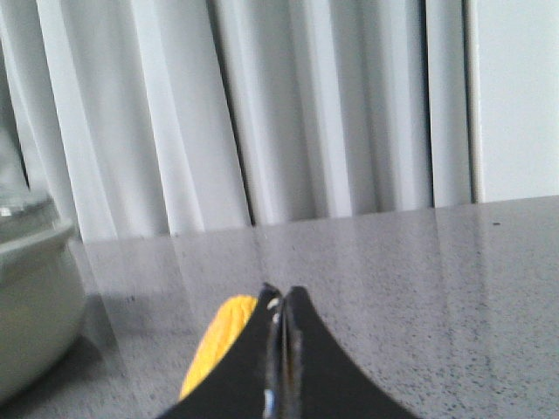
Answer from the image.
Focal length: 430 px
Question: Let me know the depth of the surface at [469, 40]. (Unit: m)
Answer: It's 0.62 metres away.

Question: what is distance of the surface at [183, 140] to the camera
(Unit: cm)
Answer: Around 71 centimetres.

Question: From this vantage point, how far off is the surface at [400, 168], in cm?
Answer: The camera is 70 centimetres from the surface at [400, 168].

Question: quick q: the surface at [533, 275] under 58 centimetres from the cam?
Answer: yes

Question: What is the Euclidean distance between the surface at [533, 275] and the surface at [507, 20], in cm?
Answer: They're about 38 centimetres apart.

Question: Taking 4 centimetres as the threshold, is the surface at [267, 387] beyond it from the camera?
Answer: yes

